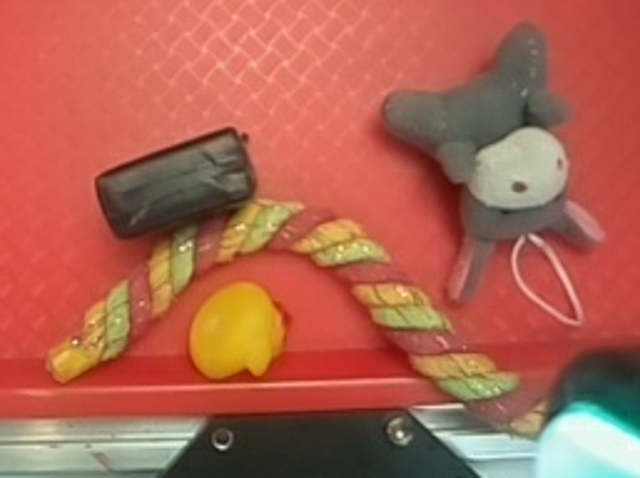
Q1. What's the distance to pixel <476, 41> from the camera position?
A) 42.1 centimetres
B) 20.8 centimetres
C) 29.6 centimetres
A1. C

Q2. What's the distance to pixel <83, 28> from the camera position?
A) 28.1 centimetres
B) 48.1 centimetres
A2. A

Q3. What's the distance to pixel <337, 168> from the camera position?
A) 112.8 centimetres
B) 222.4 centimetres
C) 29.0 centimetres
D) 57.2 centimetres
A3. C

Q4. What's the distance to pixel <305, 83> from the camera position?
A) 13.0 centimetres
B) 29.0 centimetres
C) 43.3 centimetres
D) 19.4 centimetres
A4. B

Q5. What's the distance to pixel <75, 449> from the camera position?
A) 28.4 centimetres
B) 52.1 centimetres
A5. A

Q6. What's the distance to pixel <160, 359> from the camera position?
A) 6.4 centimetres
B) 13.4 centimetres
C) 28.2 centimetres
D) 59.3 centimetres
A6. C

